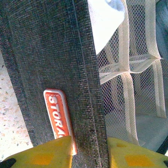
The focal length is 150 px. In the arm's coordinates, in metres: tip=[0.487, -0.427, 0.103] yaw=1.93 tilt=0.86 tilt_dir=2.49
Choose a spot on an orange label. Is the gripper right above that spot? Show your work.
Orange label: pixel (57, 117)
Going straight down, the gripper lands at: (88, 144)
Gap right in the image ≈ -0.012 m
Gap up in the image ≈ 0.016 m
Image right, in the arm's axes = (cos(yaw), sin(yaw)) = (cos(1.93), sin(1.93)) = (-0.352, 0.936)
Image up, in the arm's axes = (-sin(yaw), cos(yaw)) = (-0.936, -0.352)
Move = gap right × image right + gap up × image up = -0.012 × (-0.352, 0.936) + 0.016 × (-0.936, -0.352) = (-0.011, -0.017) m
Goal = tip + move = (0.487, -0.427) + (-0.011, -0.017) = (0.476, -0.444) m
Length of the move = √((-0.011)² + (-0.017)²) = 0.02025 m
Lined up (within 0.02 m)? 0.02025 ≥ 0.02, so no
